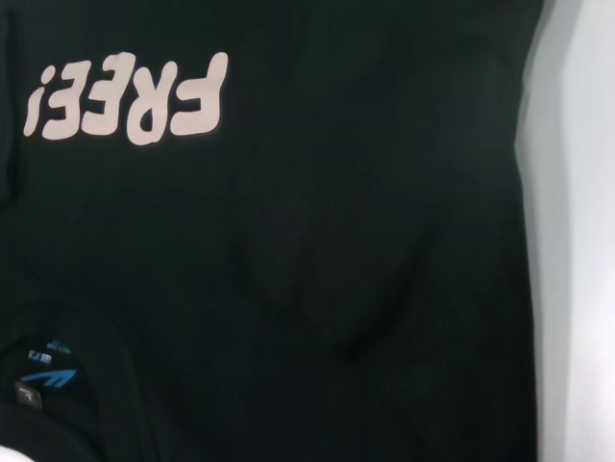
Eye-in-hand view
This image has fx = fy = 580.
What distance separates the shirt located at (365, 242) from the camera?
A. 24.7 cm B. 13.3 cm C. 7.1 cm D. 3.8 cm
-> A
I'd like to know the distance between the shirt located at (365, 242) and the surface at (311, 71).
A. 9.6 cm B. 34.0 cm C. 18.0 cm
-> A
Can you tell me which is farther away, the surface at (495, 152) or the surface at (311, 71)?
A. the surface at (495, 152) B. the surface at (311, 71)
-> B
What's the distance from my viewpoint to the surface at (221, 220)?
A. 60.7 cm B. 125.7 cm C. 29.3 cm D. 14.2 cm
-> C
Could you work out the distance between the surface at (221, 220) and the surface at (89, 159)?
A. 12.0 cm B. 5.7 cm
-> A
